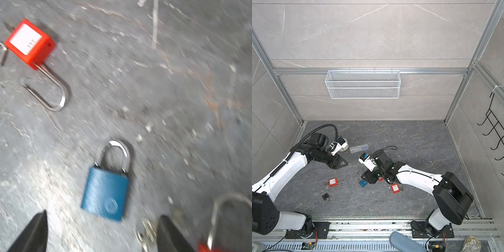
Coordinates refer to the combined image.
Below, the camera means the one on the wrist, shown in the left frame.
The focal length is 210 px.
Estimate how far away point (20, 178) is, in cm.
21.8
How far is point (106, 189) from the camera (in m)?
0.180
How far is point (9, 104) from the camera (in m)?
0.248
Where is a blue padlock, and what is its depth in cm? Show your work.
Position in the image: (105, 193)
Endpoints: (88, 173), (130, 183)
Apparent span = √((130 − 88)² + (183 − 173)²) = 43 px
Physical span ≈ 3.7 cm
Depth = focal length × physical span ÷ apparent span = 210 × 3.7 ÷ 43 = 18.1 cm
